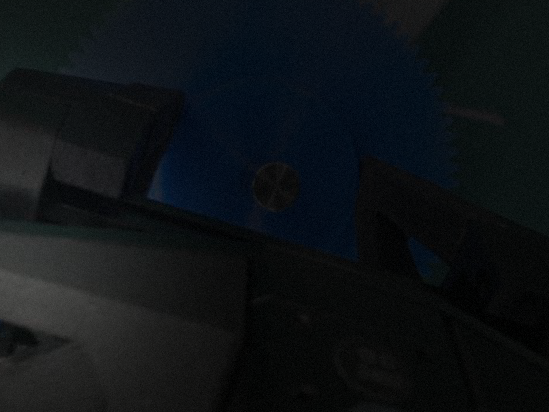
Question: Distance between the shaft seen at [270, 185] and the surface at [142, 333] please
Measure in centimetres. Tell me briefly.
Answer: ~9.3 cm

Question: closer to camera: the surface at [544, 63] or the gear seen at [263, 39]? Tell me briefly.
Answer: The gear seen at [263, 39] is closer to the camera.

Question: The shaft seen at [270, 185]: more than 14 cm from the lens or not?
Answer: Yes.

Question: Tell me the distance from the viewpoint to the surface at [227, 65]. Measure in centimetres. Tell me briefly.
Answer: The camera is 17.6 cm from the surface at [227, 65].

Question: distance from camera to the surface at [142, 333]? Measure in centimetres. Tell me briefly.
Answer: Roughly 8.9 cm from the viewpoint.

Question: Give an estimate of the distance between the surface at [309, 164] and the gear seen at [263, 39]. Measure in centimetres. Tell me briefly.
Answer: Just about 3.1 cm.

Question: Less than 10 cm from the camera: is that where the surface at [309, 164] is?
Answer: No.

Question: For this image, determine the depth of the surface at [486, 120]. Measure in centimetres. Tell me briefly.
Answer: I'd estimate 22.7 cm.

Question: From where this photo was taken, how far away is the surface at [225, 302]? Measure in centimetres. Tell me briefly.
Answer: Somewhere near 9.4 cm.

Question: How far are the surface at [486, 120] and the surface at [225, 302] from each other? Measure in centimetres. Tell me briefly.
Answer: Best guess: 15.5 cm.

